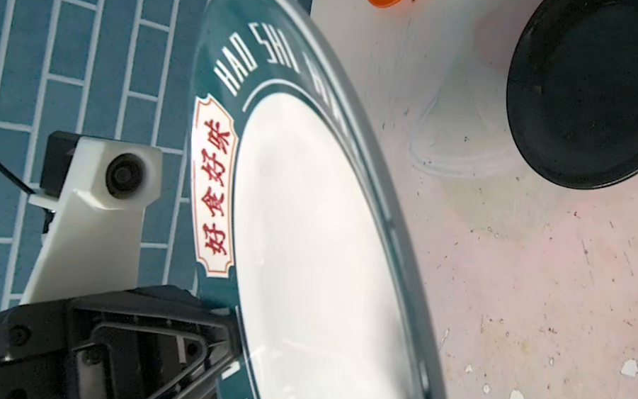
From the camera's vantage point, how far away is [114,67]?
2.363 ft

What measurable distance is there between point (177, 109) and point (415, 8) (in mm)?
394

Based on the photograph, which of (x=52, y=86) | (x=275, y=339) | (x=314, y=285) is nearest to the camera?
(x=314, y=285)

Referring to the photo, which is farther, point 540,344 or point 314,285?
point 540,344

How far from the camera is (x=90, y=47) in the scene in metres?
0.706

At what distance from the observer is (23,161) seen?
695mm

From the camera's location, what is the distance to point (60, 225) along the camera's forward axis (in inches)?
9.66

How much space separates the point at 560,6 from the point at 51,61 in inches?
24.35

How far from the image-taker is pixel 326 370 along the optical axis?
0.164m

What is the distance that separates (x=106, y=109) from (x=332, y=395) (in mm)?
646

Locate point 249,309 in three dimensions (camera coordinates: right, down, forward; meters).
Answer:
(-0.024, 0.040, 0.206)

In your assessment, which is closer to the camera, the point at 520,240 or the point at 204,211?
the point at 204,211

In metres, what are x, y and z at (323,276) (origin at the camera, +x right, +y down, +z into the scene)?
(0.003, 0.022, 0.157)

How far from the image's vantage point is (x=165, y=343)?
231 millimetres

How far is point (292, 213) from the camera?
17.0cm

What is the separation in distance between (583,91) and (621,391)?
0.189m

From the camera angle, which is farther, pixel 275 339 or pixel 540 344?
pixel 540 344

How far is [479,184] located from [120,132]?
0.520 meters

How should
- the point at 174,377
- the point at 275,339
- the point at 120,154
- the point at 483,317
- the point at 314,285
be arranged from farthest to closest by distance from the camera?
the point at 483,317 → the point at 120,154 → the point at 174,377 → the point at 275,339 → the point at 314,285

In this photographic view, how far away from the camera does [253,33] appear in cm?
14.2

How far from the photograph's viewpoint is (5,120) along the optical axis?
0.683 m

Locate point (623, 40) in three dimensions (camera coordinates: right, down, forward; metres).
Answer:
(0.204, -0.100, 0.277)

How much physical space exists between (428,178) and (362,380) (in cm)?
34.4
